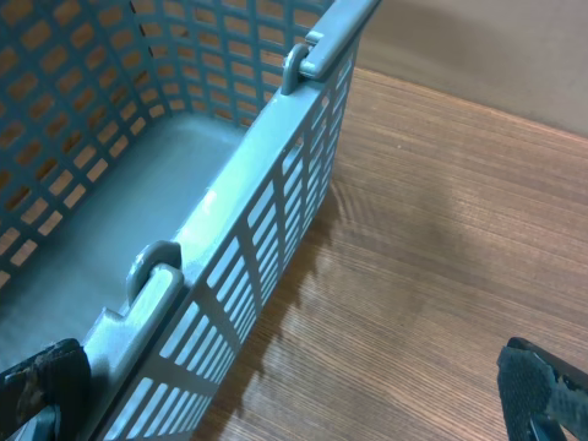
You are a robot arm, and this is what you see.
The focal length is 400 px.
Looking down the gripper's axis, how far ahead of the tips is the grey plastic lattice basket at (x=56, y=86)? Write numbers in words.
thirty centimetres
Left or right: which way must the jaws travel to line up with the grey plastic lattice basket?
left
